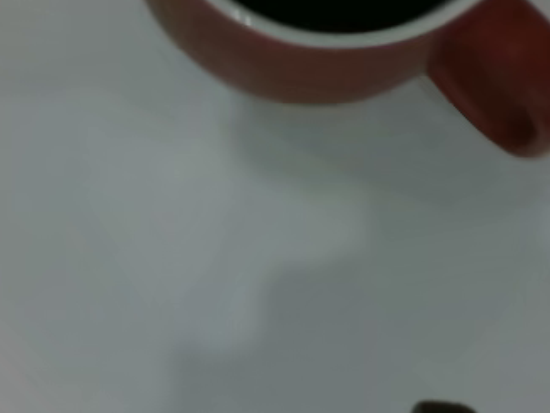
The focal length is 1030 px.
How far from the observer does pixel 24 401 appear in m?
0.24

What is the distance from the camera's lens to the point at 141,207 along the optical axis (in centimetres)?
24.2

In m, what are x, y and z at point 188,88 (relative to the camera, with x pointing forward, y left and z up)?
(0.243, 0.020, 0.028)

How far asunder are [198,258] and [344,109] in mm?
50

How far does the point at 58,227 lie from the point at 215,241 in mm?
37

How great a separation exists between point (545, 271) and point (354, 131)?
58 mm

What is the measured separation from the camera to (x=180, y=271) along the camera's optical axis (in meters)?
0.24

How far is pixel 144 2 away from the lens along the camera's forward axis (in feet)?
0.79

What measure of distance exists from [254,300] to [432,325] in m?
0.04

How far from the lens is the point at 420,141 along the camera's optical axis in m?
0.25

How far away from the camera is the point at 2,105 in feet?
0.79

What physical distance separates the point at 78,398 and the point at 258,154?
7.1 centimetres

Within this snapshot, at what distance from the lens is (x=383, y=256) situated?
247 mm

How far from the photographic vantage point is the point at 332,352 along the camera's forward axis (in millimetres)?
247

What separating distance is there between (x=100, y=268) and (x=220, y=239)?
0.03m

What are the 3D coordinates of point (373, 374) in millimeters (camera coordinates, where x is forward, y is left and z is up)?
(248, -24, -40)

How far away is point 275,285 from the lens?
245 millimetres

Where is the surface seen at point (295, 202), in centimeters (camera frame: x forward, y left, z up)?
(24.5, -0.5, 0.1)
